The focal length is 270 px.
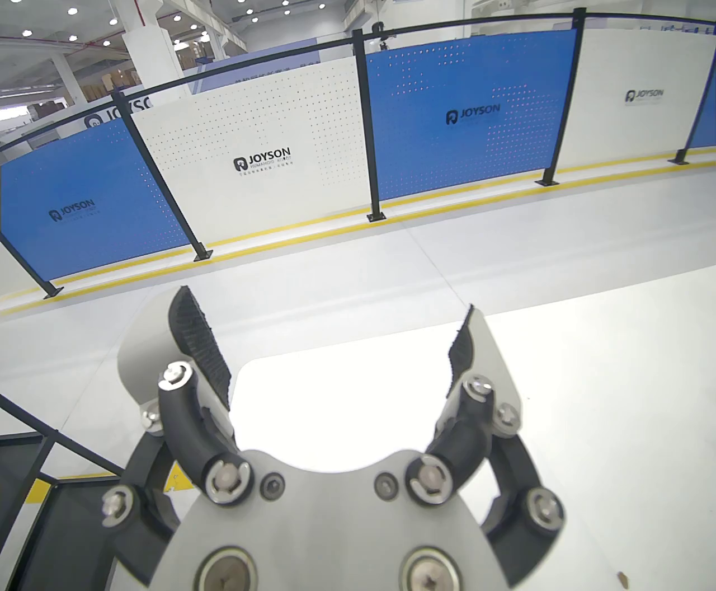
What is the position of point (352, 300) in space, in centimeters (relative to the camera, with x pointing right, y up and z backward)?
(7.4, -1.2, -148.0)

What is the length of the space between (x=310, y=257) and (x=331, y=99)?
994 millimetres

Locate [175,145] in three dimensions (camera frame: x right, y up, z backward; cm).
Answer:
(-106.8, 100.1, -168.8)

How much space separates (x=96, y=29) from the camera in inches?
128.28

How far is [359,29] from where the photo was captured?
4.687ft

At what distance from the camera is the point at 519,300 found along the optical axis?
1256 millimetres

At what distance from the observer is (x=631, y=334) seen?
0.382 meters

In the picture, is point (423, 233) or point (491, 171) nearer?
point (423, 233)

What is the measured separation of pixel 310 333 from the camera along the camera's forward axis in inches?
54.00

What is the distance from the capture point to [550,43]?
59.77 inches

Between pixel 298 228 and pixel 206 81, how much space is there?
3.501 ft

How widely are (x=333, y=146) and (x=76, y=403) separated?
215.4 centimetres

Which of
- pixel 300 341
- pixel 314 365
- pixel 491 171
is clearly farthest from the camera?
pixel 491 171

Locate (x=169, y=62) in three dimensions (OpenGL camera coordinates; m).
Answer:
(-2.278, 3.171, -3.325)

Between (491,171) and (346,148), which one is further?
(491,171)

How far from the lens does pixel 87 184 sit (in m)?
1.754

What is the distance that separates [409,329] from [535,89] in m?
1.896

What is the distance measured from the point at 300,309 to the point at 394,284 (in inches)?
21.37

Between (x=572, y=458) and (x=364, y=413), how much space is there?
0.249m

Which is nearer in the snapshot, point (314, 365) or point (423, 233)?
point (314, 365)

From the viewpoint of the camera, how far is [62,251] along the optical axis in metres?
2.032

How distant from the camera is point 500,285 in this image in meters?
1.346

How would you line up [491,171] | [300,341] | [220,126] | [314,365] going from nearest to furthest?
1. [314,365]
2. [300,341]
3. [220,126]
4. [491,171]
